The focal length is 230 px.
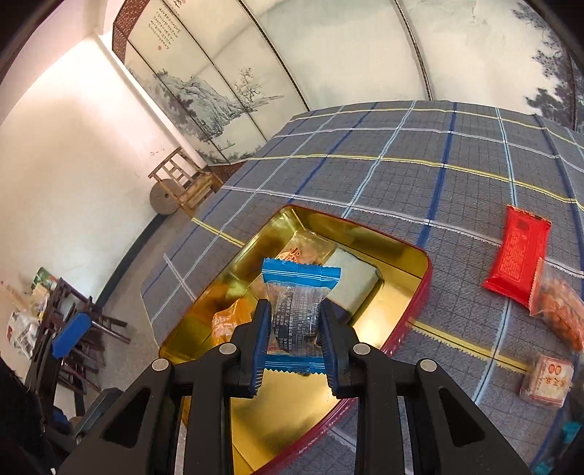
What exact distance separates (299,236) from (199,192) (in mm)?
1783

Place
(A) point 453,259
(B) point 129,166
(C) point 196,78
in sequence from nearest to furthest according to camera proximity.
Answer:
(A) point 453,259 < (C) point 196,78 < (B) point 129,166

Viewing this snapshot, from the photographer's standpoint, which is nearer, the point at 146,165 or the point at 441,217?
the point at 441,217

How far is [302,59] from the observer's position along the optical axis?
59.3cm

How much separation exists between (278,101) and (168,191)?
4.490ft

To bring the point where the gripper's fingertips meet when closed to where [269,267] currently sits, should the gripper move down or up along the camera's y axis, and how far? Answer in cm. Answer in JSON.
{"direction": "up", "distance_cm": 2.6}

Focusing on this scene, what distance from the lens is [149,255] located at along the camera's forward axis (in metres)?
2.289

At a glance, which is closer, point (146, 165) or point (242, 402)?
point (242, 402)

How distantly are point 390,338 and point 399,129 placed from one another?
382 mm

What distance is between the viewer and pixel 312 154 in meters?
0.417

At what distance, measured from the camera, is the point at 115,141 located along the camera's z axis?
1931mm

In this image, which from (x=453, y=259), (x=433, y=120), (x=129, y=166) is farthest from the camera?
(x=129, y=166)

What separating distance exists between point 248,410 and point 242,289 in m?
0.139

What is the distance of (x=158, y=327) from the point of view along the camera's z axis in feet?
1.022

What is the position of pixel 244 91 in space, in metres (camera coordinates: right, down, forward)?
(-0.256, -0.824, 0.954)

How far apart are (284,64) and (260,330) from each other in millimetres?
925

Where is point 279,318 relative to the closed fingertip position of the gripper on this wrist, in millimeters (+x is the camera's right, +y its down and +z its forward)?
(-8, -3, -25)

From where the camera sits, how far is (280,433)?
147 mm

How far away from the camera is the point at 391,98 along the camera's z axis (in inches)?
21.74

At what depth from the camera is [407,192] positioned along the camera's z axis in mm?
247

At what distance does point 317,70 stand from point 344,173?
1.909 ft

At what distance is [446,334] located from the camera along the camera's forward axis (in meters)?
0.139

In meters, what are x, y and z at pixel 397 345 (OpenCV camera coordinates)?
(0.078, 0.073, 0.143)

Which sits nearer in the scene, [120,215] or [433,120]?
[433,120]

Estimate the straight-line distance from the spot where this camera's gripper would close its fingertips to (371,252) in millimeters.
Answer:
111

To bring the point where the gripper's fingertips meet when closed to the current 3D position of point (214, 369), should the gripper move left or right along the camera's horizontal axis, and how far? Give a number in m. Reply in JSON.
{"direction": "left", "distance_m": 0.027}

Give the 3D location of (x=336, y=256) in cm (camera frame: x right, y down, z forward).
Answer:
(4.3, 0.8, 21.7)
